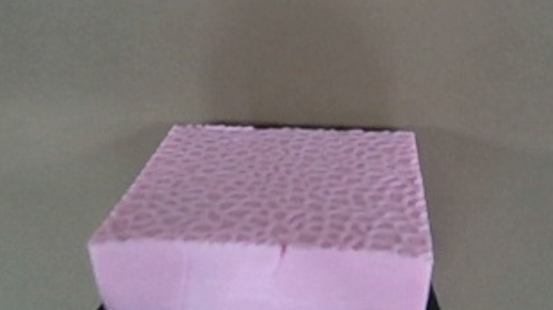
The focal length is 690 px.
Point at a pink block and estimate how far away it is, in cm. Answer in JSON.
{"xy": [263, 259], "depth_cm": 11.8}
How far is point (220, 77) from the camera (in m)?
0.181
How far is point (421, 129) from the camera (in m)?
0.180
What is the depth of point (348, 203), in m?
0.131
